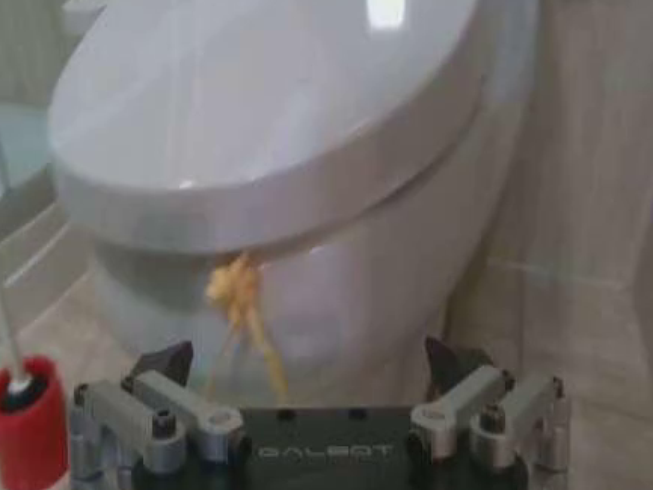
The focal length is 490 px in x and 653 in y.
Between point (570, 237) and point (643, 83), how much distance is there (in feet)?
0.696

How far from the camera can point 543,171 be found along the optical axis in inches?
32.70

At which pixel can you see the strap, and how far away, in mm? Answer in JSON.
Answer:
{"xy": [240, 297], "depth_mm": 290}

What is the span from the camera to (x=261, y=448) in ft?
0.431

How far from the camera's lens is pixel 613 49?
2.426ft

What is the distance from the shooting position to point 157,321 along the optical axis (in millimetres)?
316

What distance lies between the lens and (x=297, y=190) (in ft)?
0.919

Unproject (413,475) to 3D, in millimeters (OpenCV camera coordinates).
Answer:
(21, 43, 125)

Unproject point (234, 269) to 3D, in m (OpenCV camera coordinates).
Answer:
(-0.055, 0.011, 0.289)

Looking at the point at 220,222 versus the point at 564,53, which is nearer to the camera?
the point at 220,222

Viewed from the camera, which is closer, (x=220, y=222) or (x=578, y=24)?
(x=220, y=222)

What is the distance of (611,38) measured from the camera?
0.736 metres

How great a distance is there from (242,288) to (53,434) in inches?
20.20

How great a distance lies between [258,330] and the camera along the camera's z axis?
0.298 metres

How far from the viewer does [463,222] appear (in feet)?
1.368

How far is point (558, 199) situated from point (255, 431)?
2.688 feet

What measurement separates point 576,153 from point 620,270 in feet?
0.585

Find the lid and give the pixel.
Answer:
(288, 49)

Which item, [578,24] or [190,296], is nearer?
[190,296]
